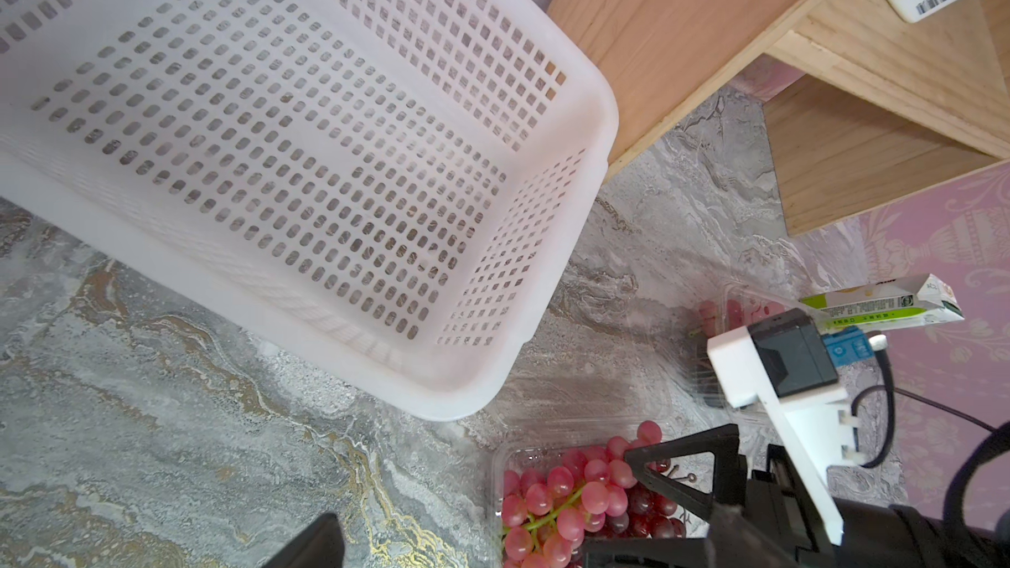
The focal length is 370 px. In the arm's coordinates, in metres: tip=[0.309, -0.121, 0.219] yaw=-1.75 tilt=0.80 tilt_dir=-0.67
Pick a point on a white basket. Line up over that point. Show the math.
White basket: at (333, 159)
Going straight down, the gripper lands at: (404, 446)
Offset right in the image ~ -0.066 m
Offset up in the image ~ 0.200 m
Image right, in the arm's axes = (cos(yaw), sin(yaw)) = (cos(-1.75), sin(-1.75)) = (-0.178, -0.984)
Image up, in the arm's axes = (-sin(yaw), cos(yaw)) = (0.984, -0.178)
Move = offset right * image right + offset up * image up = -0.066 * (-0.178, -0.984) + 0.200 * (0.984, -0.178) = (0.209, 0.029) m
Goal = tip + move = (0.309, -0.121) + (0.209, 0.029) = (0.518, -0.092) m
Distance to move = sqrt(0.209**2 + 0.029**2) = 0.211 m
Lined up before moving (within 0.02 m)? 0.211 >= 0.02, so no
